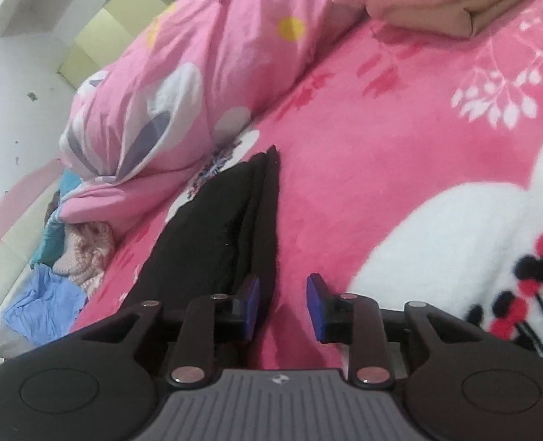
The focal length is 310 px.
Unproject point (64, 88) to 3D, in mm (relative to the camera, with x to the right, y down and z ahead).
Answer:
(-1743, -1078, 2032)

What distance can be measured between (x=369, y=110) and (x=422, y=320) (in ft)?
0.787

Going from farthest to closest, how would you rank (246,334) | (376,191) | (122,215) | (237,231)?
1. (122,215)
2. (237,231)
3. (376,191)
4. (246,334)

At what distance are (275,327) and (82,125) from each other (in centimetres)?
65.9

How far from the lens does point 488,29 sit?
0.204 m

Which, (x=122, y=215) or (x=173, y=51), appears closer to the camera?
(x=173, y=51)

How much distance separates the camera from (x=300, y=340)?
0.147 metres

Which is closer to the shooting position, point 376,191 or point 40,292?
point 376,191

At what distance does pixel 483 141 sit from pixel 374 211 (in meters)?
0.077

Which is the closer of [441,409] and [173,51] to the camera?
[441,409]

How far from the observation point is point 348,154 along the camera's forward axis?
244mm

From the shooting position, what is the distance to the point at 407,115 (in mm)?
218

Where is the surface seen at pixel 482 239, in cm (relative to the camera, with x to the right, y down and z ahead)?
(8.7, 0.9, 10.9)

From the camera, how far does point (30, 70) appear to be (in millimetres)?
1760

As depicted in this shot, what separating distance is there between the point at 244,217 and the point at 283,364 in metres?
0.147

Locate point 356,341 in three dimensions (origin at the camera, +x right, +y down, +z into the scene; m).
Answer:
(0.021, 0.030, 0.071)

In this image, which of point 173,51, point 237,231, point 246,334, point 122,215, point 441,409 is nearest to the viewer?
point 441,409

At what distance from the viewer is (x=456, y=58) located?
0.217m

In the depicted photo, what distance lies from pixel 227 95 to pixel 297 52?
0.511 ft

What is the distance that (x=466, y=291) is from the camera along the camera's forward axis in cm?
10.2

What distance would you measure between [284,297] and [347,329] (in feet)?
0.279

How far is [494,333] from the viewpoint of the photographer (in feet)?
0.289

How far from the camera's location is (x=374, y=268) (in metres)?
0.146
